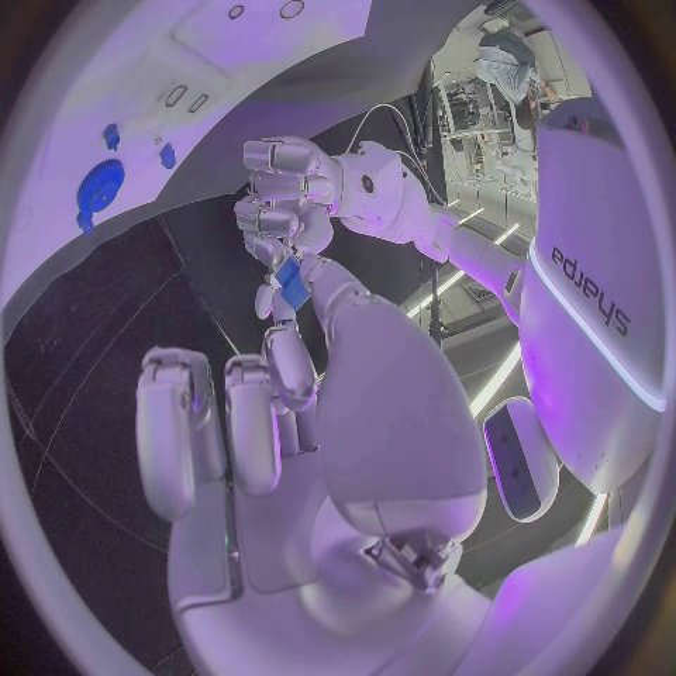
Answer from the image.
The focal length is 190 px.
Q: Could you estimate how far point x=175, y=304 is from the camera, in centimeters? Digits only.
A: 64.8
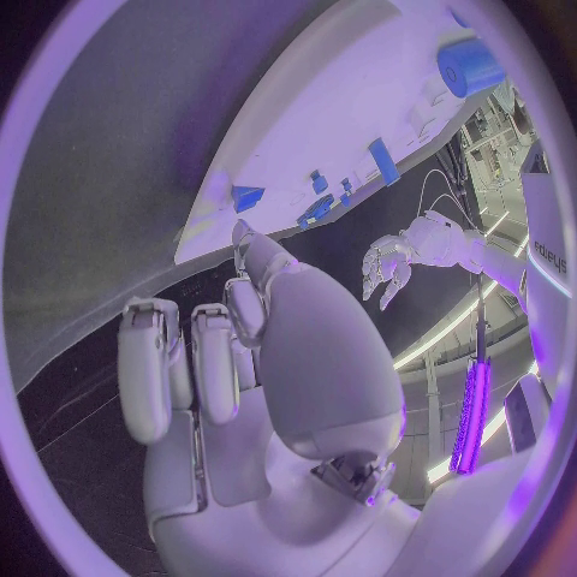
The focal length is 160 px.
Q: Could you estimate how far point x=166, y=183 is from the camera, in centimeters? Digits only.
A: 6.7
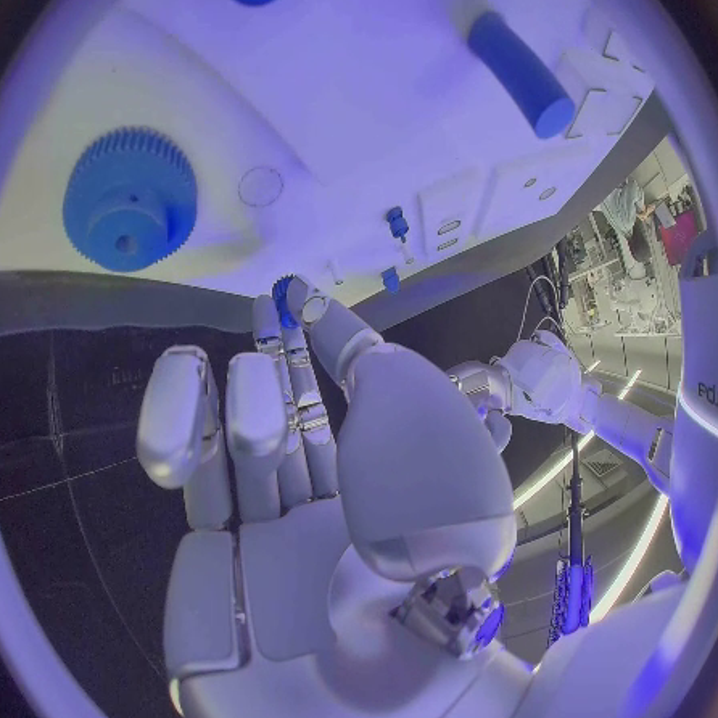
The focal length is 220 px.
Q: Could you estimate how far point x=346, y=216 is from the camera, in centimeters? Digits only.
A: 14.2
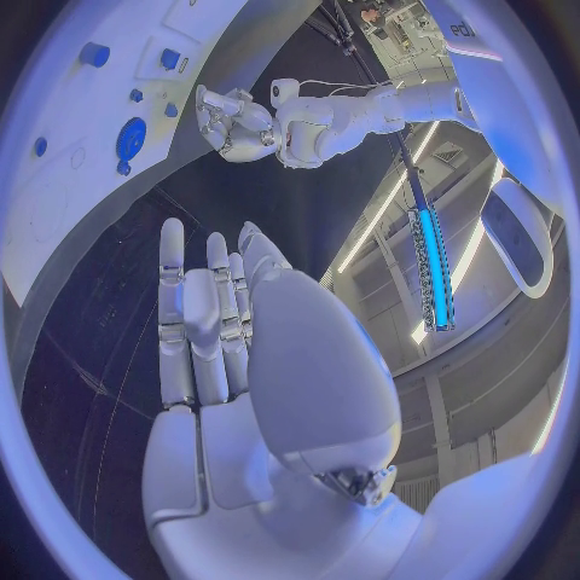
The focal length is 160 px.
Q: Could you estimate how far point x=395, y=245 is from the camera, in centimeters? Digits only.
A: 245.1
